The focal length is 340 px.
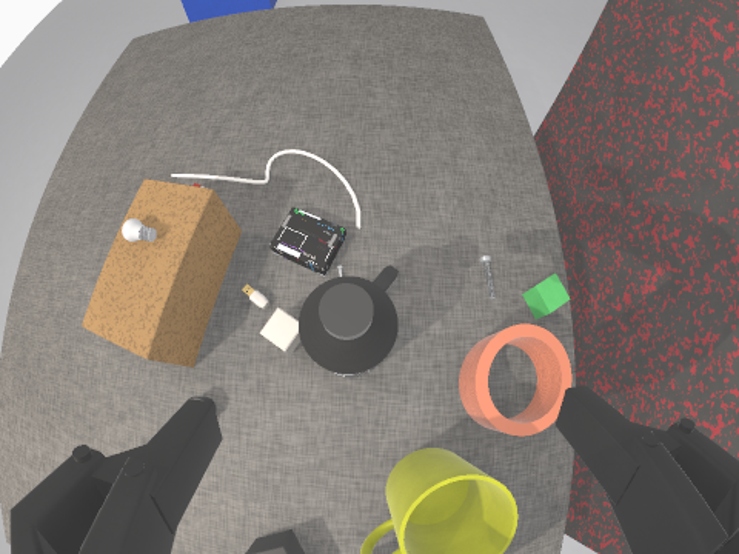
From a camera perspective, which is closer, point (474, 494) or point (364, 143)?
point (474, 494)

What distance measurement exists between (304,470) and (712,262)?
591 mm

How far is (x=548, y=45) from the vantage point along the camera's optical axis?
4.846 feet

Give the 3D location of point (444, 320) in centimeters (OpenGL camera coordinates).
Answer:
(7.4, -4.3, -32.6)

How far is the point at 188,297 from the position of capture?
0.268 meters

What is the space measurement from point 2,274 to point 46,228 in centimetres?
139.4

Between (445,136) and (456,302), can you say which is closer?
(456,302)

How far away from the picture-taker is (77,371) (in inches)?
11.30

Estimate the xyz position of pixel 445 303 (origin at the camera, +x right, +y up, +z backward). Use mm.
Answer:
(76, -27, -332)

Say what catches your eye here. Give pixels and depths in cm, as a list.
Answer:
- bulb [137, 231]: 23.5 cm
- bottle [348, 320]: 18.1 cm
- mug [447, 510]: 26.3 cm
- box [308, 240]: 32.6 cm
- block [282, 331]: 28.8 cm
- plug [387, 277]: 32.5 cm

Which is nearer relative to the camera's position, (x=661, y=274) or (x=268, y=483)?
(x=268, y=483)

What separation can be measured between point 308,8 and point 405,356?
0.649 meters

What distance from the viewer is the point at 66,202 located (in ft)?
1.180

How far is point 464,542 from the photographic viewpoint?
205 millimetres

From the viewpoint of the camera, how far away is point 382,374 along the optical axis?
0.308m

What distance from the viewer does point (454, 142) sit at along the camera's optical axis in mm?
399

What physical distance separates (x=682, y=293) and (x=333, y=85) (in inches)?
24.41

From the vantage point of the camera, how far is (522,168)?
0.391m
